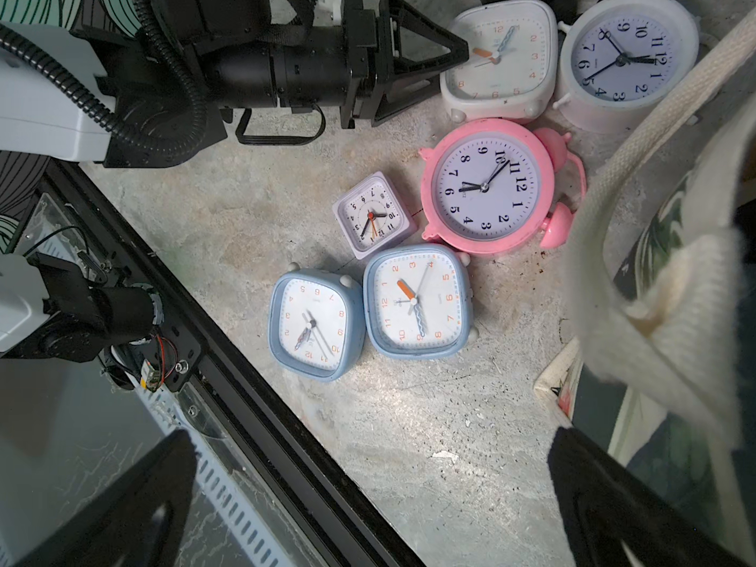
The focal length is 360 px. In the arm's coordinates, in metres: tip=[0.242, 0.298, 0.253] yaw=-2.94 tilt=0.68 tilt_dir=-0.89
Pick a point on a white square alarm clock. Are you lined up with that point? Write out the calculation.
White square alarm clock: at (376, 224)
Where the gripper would land if it went straight down: (458, 345)
Error right in the image ≈ -0.077 m
Error up in the image ≈ 0.102 m
Image right, in the arm's axes = (cos(yaw), sin(yaw)) = (cos(-2.94), sin(-2.94)) = (-0.980, -0.200)
Image up, in the arm's axes = (-sin(yaw), cos(yaw)) = (0.200, -0.980)
Move = error right × image right + error up × image up = -0.077 × (-0.980, -0.200) + 0.102 × (0.200, -0.980) = (0.096, -0.085) m
New position = tip + move = (0.242, 0.298) + (0.096, -0.085) = (0.338, 0.213) m
Length of the move = √(0.096² + (-0.085)²) = 0.128 m
Lined up (within 0.02 m)? 0.128 ≥ 0.02, so no
